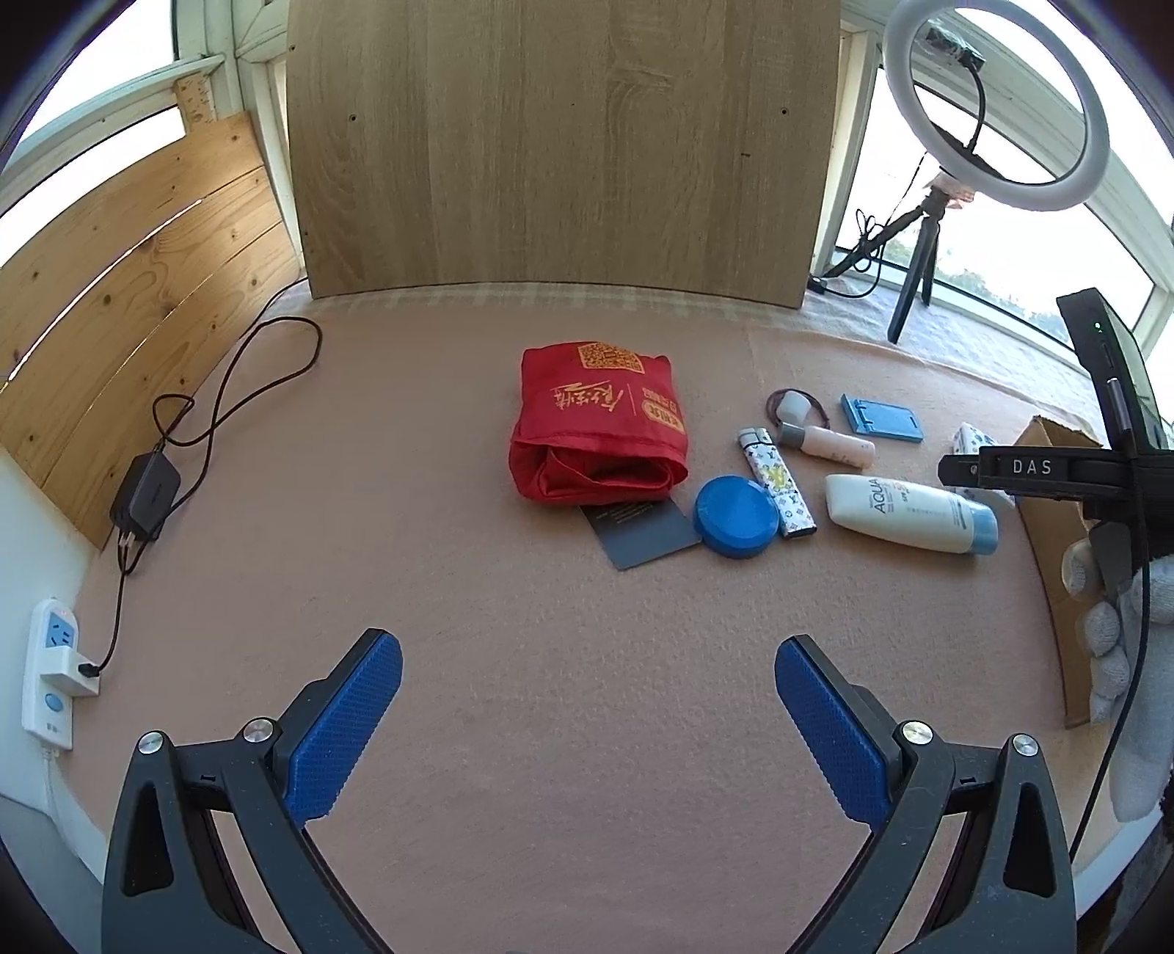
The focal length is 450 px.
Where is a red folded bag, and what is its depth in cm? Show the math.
Pixel: (599, 426)
Edge pixels: (515, 424), (684, 424)
Size in pixels = 684 - 515 = 169 px
Actual size ~ 9.8 cm
Depth = focal length * actual size / size in pixels = 450 * 9.8 / 169 = 26.1 cm
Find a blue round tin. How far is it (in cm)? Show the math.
Pixel: (736, 516)
Edge pixels: (703, 485), (765, 548)
Size in pixels = sqrt((765 - 703)**2 + (548 - 485)**2) = 88 px
Actual size ~ 5.0 cm
Depth = focal length * actual size / size in pixels = 450 * 5.0 / 88 = 25.6 cm
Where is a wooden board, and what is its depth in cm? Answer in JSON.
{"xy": [566, 147], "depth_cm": 31.5}
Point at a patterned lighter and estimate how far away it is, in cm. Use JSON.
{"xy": [778, 483], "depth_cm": 25.8}
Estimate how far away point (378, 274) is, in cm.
40.7
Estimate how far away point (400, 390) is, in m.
0.319
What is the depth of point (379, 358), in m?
0.345
